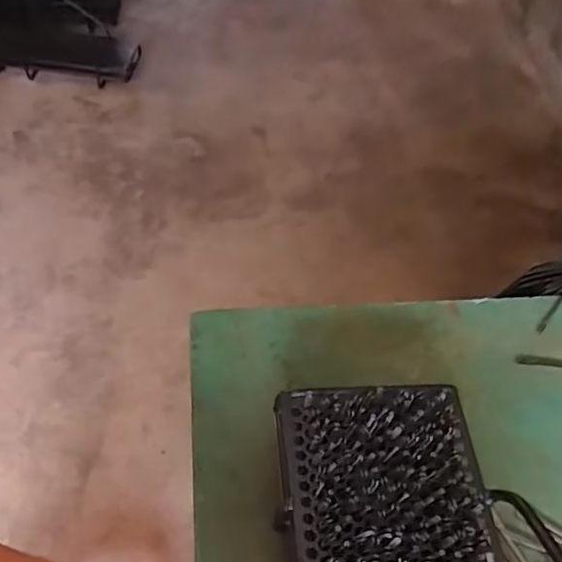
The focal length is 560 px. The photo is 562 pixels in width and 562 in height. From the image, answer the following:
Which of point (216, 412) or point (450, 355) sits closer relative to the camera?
point (216, 412)

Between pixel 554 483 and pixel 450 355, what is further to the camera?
pixel 450 355

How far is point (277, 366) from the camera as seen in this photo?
0.520 m

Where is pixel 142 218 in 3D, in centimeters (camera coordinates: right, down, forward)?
(-34.5, -14.9, 143.7)

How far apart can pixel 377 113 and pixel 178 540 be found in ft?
4.365

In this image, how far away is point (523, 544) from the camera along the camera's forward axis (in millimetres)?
430

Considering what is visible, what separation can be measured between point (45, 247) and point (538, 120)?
1.416 meters

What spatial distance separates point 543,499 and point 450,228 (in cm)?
114.1

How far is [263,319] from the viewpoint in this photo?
21.72 inches

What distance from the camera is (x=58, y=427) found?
3.681ft

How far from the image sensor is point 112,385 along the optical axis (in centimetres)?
118.2

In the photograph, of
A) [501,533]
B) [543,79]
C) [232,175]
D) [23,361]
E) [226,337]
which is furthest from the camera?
[543,79]

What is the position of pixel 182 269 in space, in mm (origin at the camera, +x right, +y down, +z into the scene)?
(-242, -24, 1398)

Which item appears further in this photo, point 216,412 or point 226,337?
point 226,337

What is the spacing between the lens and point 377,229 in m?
1.505

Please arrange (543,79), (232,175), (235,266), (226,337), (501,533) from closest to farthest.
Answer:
(501,533) → (226,337) → (235,266) → (232,175) → (543,79)

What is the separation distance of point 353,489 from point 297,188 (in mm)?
1233

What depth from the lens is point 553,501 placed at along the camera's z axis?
45.6cm

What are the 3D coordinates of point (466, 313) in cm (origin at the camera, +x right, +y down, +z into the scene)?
(18.8, 3.4, 57.6)

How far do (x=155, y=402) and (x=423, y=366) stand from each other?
30.20 inches

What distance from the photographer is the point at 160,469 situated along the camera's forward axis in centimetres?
103.2

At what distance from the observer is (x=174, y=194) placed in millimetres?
1557

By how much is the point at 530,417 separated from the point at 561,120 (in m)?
1.442
